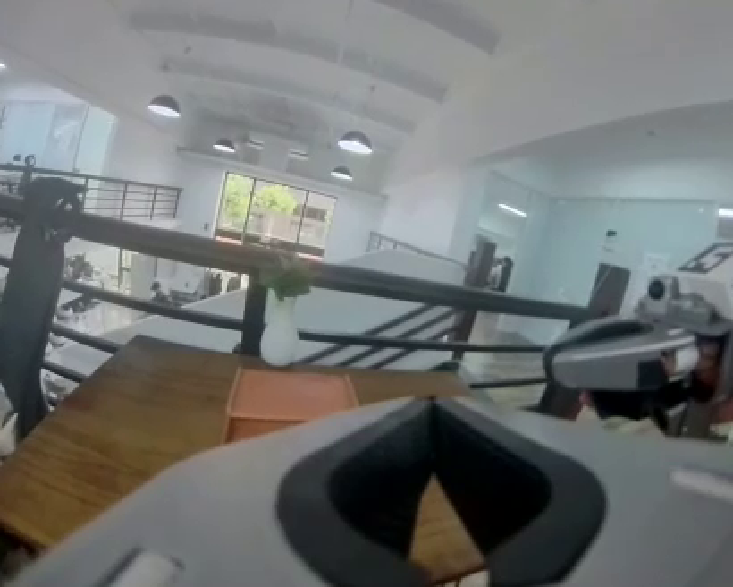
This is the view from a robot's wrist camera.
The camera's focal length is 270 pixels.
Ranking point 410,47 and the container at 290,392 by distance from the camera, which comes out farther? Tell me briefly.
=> Probably point 410,47.
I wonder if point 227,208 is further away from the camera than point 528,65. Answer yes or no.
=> Yes.
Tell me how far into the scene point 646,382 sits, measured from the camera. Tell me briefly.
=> It's roughly 0.12 m from the lens.
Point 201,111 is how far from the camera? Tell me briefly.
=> Point 201,111 sits about 5.85 m away.
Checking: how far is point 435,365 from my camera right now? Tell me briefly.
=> 2.73 m from the camera.
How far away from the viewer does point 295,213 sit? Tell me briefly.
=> Depth: 6.65 m.
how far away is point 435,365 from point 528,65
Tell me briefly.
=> Just about 3.29 m.
